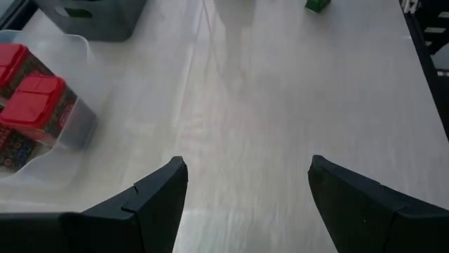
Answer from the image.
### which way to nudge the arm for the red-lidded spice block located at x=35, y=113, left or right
left

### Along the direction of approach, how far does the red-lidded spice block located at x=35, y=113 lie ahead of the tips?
132 mm

